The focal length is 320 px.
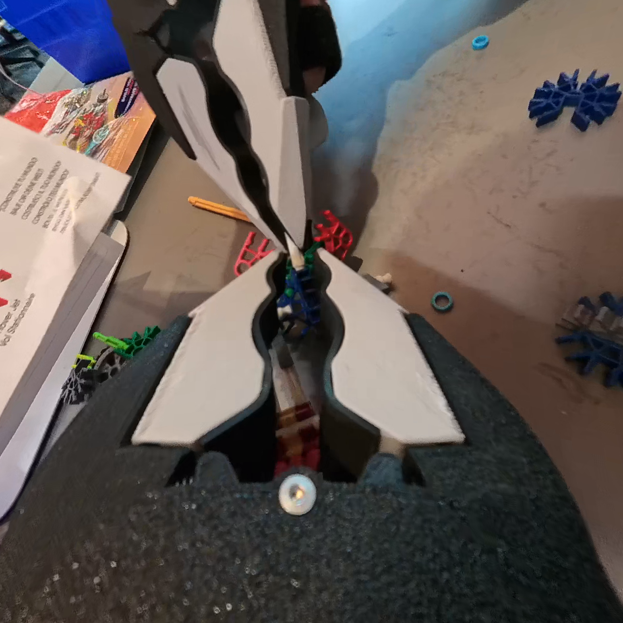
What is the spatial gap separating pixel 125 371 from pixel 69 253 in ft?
0.270

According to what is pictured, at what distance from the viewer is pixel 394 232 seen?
18.1 centimetres

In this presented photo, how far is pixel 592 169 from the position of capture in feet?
0.512

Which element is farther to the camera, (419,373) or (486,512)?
(419,373)

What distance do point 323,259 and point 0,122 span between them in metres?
0.142

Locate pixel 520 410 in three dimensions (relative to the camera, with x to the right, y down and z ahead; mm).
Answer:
(84, 40, 137)

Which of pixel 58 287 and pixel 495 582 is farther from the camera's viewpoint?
pixel 58 287

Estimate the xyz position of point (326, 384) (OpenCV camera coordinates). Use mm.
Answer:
(3, 16, 76)

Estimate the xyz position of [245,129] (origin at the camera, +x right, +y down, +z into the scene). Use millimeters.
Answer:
(-33, -91, 155)

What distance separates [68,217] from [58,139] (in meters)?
0.331

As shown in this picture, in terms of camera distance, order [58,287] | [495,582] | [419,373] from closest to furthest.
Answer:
[495,582]
[419,373]
[58,287]

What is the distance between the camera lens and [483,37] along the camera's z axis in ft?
0.656

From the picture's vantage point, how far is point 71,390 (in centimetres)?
21.0

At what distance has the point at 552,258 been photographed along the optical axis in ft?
0.493

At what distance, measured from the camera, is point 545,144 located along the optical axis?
0.551ft

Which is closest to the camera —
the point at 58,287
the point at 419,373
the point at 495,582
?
the point at 495,582

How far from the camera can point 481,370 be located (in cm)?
14.6

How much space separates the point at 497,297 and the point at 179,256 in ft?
0.664

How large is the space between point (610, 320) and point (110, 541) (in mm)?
158

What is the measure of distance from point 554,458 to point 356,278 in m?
0.102

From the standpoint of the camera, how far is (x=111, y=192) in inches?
5.28

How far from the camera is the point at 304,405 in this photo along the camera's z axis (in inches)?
5.75
